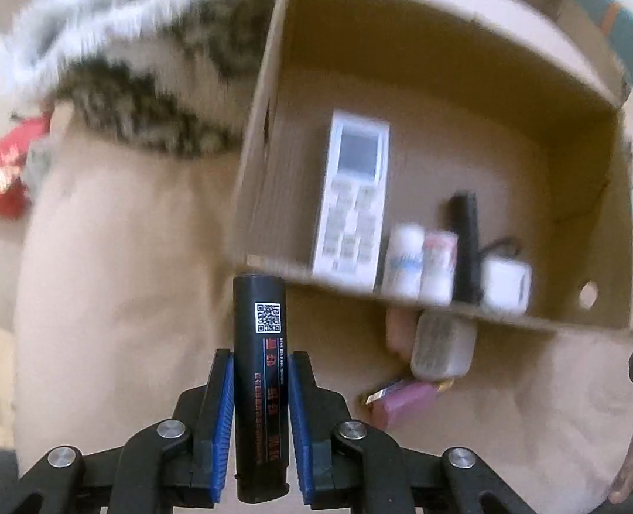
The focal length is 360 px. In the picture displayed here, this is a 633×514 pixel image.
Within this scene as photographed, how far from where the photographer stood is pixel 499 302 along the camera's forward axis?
253 millimetres

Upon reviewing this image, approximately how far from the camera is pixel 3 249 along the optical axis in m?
0.619

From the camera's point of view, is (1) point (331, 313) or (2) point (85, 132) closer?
(1) point (331, 313)

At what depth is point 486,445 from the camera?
0.711ft

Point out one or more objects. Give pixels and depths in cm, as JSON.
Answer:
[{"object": "tan bed", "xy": [125, 242], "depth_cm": 22.7}, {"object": "furry black-and-white blanket", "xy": [148, 102], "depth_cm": 24.1}]

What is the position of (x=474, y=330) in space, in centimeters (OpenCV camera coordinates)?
(11.0, 4.9, 22.9)

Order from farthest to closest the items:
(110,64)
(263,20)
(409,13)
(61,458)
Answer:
(263,20) → (110,64) → (409,13) → (61,458)

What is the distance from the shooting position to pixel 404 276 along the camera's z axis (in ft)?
0.782

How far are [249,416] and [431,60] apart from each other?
0.857ft

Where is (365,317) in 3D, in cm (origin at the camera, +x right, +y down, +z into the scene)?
(3.3, 4.0, 23.9)

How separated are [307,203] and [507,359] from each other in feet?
0.644

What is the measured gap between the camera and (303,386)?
0.095 m

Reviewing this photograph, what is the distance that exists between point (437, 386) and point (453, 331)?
39 mm

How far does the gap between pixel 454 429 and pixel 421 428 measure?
0.028 m

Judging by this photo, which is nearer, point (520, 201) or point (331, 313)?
point (331, 313)

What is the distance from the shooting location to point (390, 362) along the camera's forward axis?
229mm

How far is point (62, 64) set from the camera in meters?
0.207

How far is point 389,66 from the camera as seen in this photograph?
25.3 centimetres
